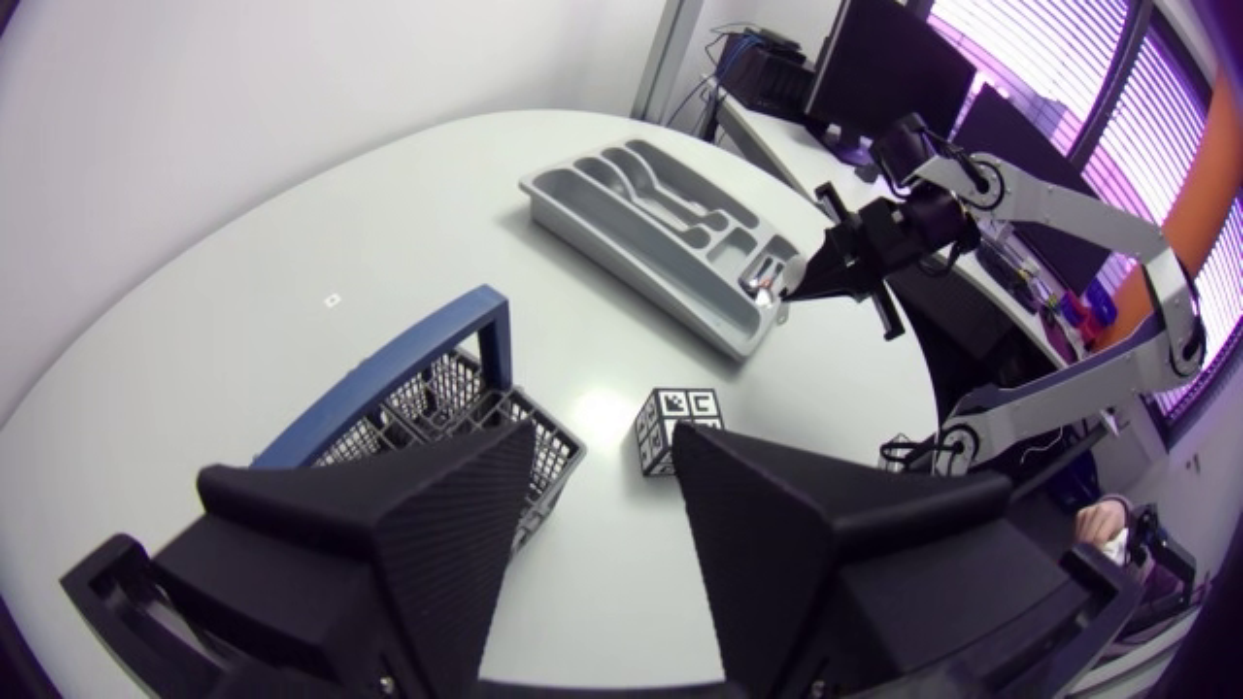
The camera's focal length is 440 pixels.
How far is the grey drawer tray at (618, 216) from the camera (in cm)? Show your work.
Real size ≈ 35.8 cm
Edges: (568, 163), (778, 310)
Apparent size = sqrt((778 - 568)^2 + (310 - 163)^2) = 256 px
Depth = focal length * real size / apparent size = 440 * 35.8 / 256 = 61.5 cm
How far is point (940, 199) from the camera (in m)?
0.291
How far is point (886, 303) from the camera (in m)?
0.339
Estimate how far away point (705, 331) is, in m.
0.480
